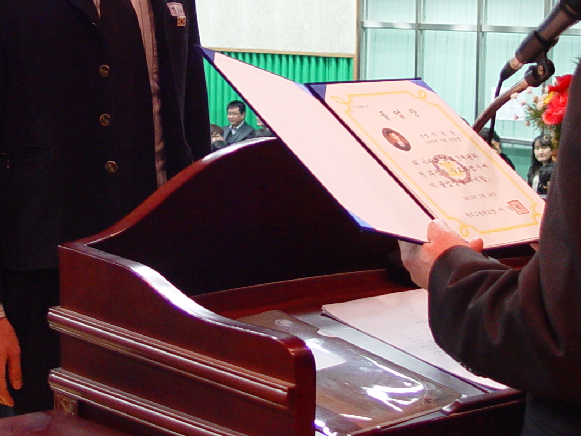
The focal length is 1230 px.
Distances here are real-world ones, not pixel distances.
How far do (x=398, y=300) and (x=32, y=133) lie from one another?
0.57m

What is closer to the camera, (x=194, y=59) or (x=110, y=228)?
(x=110, y=228)

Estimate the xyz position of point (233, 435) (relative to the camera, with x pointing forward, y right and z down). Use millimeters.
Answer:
(1282, -59, 222)

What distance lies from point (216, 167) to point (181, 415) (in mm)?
420

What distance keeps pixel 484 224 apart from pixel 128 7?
67 cm

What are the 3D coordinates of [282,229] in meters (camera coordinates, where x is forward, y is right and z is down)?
(1.80, -0.01, 0.02)

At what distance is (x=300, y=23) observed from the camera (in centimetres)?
1098

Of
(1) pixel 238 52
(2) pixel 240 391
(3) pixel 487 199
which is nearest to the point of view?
(2) pixel 240 391

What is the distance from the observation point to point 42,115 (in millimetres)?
1734

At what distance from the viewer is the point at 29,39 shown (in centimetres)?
173

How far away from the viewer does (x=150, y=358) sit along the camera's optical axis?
1.38 metres

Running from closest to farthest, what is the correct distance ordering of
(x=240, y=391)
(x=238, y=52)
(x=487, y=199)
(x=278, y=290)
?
(x=240, y=391)
(x=487, y=199)
(x=278, y=290)
(x=238, y=52)

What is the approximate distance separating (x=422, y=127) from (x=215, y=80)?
10.2 meters

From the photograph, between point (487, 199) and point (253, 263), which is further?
point (253, 263)

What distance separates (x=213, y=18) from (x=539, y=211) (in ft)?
34.1

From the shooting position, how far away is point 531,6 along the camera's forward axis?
9219mm

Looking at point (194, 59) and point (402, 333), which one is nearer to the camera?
point (402, 333)

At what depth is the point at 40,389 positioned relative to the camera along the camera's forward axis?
5.80 feet

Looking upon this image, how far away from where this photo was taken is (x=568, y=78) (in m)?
1.47

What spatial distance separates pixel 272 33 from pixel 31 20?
9608 mm

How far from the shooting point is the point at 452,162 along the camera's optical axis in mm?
1530

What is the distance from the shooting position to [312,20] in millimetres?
10887

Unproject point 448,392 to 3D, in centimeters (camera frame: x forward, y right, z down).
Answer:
(143, 18, 20)
